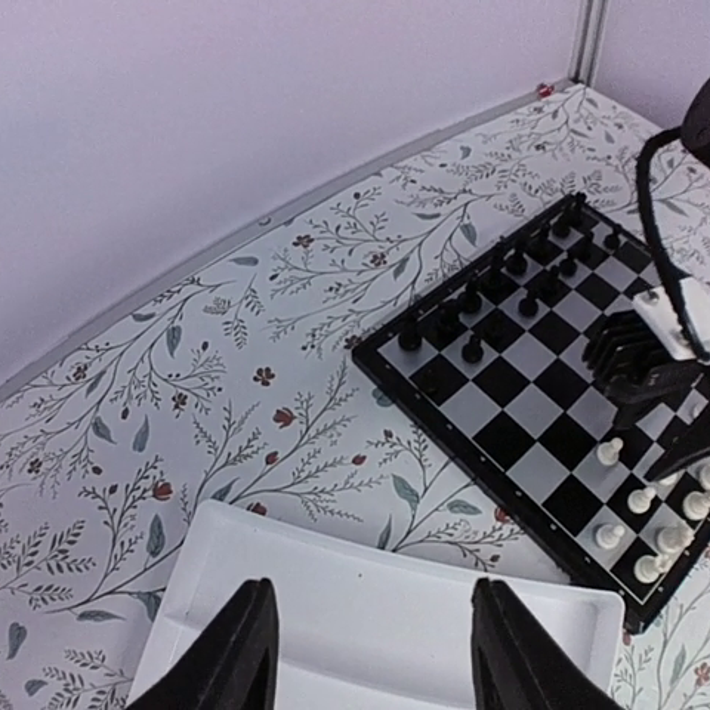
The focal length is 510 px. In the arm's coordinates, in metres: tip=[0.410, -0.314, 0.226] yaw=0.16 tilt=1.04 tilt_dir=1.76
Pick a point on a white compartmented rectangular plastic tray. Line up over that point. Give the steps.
White compartmented rectangular plastic tray: at (374, 621)
Where the gripper would land: (391, 635)
Gap right in the image ~ -0.010 m
Gap up in the image ~ 0.009 m
Image right, in the arm's axes = (cos(yaw), sin(yaw)) = (cos(0.16), sin(0.16)) = (0.987, 0.159)
Image up, in the arm's axes = (-sin(yaw), cos(yaw)) = (-0.159, 0.987)
Move = gap right * image right + gap up * image up = -0.010 * (0.987, 0.159) + 0.009 * (-0.159, 0.987) = (-0.011, 0.007) m
Target = tip + move = (0.410, -0.314) + (-0.011, 0.007) = (0.399, -0.307) m
Distance to move = sqrt((-0.011)**2 + 0.007**2) = 0.013 m
Lined up to begin with (within 0.02 m)? 0.013 < 0.02, so yes
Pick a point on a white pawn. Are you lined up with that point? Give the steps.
White pawn: at (608, 450)
Where the gripper would land: (391, 635)
Gap right in the image ~ 0.147 m
Gap up in the image ~ 0.107 m
Image right, in the arm's axes = (cos(yaw), sin(yaw)) = (cos(0.16), sin(0.16)) = (0.987, 0.159)
Image up, in the arm's axes = (-sin(yaw), cos(yaw)) = (-0.159, 0.987)
Move = gap right * image right + gap up * image up = 0.147 * (0.987, 0.159) + 0.107 * (-0.159, 0.987) = (0.128, 0.129) m
Target = tip + move = (0.410, -0.314) + (0.128, 0.129) = (0.538, -0.185) m
Distance to move = sqrt(0.128**2 + 0.129**2) = 0.182 m
Lined up (within 0.02 m)? 0.182 >= 0.02, so no
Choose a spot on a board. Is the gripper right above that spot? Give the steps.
Board: at (519, 414)
Where the gripper would land: (391, 635)
Gap right in the image ~ 0.090 m
Gap up in the image ~ 0.141 m
Image right, in the arm's axes = (cos(yaw), sin(yaw)) = (cos(0.16), sin(0.16)) = (0.987, 0.159)
Image up, in the arm's axes = (-sin(yaw), cos(yaw)) = (-0.159, 0.987)
Move = gap right * image right + gap up * image up = 0.090 * (0.987, 0.159) + 0.141 * (-0.159, 0.987) = (0.066, 0.153) m
Target = tip + move = (0.410, -0.314) + (0.066, 0.153) = (0.476, -0.161) m
Distance to move = sqrt(0.066**2 + 0.153**2) = 0.167 m
Lined up (within 0.02 m)? 0.167 >= 0.02, so no
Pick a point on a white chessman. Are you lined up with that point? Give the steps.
White chessman: at (638, 502)
Where the gripper would land: (391, 635)
Gap right in the image ~ 0.162 m
Gap up in the image ~ 0.069 m
Image right, in the arm's axes = (cos(yaw), sin(yaw)) = (cos(0.16), sin(0.16)) = (0.987, 0.159)
Image up, in the arm's axes = (-sin(yaw), cos(yaw)) = (-0.159, 0.987)
Move = gap right * image right + gap up * image up = 0.162 * (0.987, 0.159) + 0.069 * (-0.159, 0.987) = (0.149, 0.094) m
Target = tip + move = (0.410, -0.314) + (0.149, 0.094) = (0.559, -0.220) m
Distance to move = sqrt(0.149**2 + 0.094**2) = 0.176 m
Lined up (within 0.02 m)? 0.176 >= 0.02, so no
